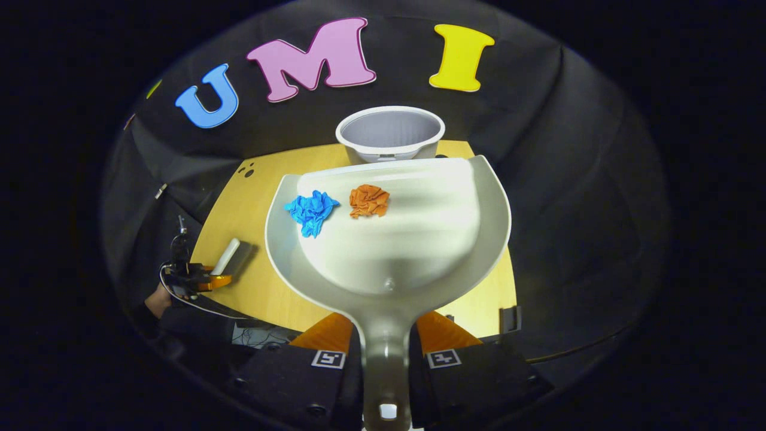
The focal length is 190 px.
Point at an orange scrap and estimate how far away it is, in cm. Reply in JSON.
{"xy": [368, 198], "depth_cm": 17.1}
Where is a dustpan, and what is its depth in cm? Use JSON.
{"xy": [386, 267], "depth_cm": 15.0}
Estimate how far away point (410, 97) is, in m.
0.44
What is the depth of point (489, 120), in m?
0.47
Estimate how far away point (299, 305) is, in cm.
31.6
